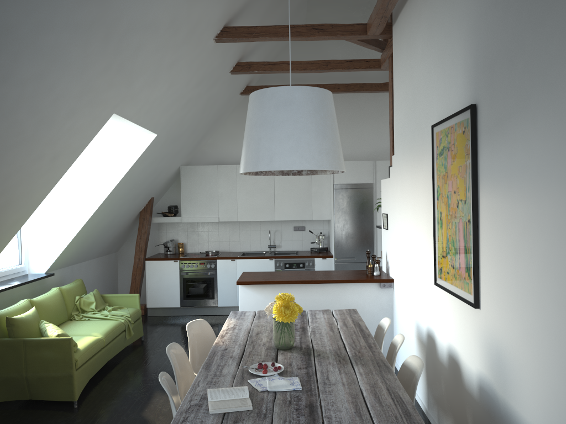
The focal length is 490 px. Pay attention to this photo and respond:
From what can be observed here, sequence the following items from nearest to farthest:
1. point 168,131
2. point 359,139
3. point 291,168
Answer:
point 291,168 < point 168,131 < point 359,139

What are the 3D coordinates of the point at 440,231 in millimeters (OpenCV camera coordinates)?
(1114, 135, 3473)

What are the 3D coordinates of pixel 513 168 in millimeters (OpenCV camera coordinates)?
(1116, -210, 2371)

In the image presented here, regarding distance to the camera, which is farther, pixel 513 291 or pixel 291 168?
pixel 291 168

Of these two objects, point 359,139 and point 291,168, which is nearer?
point 291,168

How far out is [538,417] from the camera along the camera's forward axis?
85.6 inches

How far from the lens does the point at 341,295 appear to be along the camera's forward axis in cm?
528

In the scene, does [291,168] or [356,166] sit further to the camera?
[356,166]

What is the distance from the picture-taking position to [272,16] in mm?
6429

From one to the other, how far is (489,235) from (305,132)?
3.88 ft

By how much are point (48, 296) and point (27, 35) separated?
340cm

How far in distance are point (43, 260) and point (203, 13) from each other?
350cm

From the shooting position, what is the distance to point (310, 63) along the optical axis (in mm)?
6473

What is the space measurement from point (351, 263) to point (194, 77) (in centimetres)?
367

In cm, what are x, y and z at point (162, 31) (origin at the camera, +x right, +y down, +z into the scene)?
(-100, -150, 407)

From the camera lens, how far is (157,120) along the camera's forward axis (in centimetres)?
548

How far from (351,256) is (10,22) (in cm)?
579

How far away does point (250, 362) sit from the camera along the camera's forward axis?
9.84 feet

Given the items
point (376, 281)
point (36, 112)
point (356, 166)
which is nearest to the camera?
point (36, 112)

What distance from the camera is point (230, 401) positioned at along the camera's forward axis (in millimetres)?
2372

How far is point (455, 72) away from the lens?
3170 millimetres

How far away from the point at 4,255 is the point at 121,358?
2163 centimetres

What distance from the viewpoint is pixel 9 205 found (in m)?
3.94
